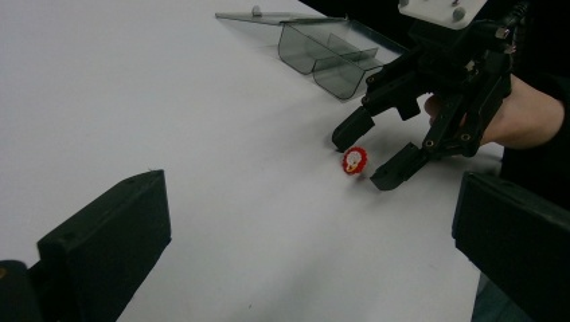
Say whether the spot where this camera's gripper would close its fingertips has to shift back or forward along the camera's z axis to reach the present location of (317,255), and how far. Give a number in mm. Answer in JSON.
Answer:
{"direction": "forward", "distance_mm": 71}

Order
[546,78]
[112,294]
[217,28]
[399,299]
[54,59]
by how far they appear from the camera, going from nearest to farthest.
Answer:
[112,294], [399,299], [54,59], [546,78], [217,28]

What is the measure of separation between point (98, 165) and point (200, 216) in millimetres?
74

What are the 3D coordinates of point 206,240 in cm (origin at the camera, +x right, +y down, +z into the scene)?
(-4.6, 4.6, 16.9)

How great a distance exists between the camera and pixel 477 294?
200mm

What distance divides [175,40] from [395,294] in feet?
1.095

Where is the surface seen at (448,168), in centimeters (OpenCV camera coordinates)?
(17.4, 0.8, 31.0)

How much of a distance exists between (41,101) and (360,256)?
0.826 feet

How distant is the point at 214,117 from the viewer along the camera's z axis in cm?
25.5

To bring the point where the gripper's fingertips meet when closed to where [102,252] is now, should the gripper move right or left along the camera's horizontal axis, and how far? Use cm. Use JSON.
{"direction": "left", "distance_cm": 4.9}

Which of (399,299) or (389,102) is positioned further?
(389,102)

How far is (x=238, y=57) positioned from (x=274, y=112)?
110mm

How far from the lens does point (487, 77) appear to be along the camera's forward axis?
0.204 metres

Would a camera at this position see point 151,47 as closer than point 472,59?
No

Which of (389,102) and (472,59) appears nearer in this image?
(472,59)

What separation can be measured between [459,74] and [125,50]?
30.0 cm

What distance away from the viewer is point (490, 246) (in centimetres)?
7.4

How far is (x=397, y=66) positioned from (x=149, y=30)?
27.6 centimetres

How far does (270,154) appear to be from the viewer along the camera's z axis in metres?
0.241

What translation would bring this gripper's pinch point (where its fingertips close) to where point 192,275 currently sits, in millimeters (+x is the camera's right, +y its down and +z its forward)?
(-58, 53, 39)

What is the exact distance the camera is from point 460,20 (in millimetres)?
181

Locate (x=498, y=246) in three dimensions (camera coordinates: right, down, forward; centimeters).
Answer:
(5.3, 2.1, 7.2)

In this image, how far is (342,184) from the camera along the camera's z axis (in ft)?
0.790

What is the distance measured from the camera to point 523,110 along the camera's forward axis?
0.815 feet

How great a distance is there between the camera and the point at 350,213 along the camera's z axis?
219mm

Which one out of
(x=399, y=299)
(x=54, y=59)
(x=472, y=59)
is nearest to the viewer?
(x=399, y=299)

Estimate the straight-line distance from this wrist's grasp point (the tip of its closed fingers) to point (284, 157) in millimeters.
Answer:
131
